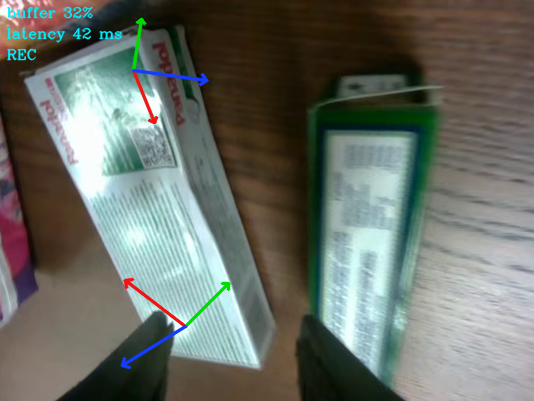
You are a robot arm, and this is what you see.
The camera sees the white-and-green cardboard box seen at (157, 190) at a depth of 11cm.
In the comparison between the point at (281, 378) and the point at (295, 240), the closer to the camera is the point at (295, 240).
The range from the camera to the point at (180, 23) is 11cm.
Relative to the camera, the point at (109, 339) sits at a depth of 20cm.
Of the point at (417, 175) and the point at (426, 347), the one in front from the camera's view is the point at (417, 175).
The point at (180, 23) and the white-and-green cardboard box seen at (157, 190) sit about 5cm from each other.
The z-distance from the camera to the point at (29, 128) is 14cm.
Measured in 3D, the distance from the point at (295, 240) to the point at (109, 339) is 14cm.
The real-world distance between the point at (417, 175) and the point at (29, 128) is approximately 15cm.
